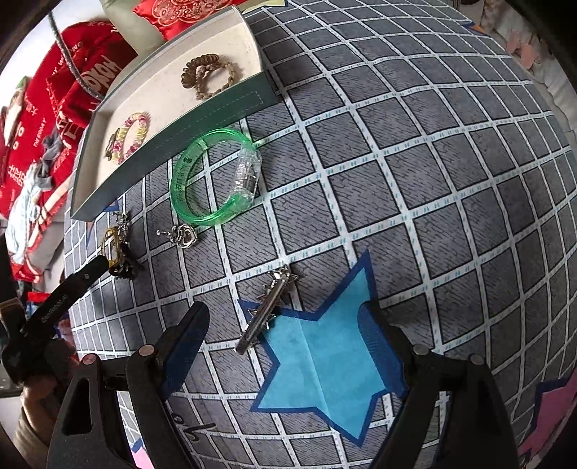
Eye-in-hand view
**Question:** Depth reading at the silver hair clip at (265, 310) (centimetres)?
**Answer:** 12.9 centimetres

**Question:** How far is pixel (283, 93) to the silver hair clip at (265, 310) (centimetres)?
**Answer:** 16.2 centimetres

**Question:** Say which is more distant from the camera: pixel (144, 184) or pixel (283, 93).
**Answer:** Pixel (144, 184)

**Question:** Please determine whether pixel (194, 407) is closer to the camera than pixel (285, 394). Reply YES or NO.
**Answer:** NO

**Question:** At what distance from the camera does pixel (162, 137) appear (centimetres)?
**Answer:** 14.4 centimetres

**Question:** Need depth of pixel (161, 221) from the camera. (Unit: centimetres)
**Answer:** 17.0 centimetres

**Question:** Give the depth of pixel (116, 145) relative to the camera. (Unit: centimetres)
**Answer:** 20.1 centimetres

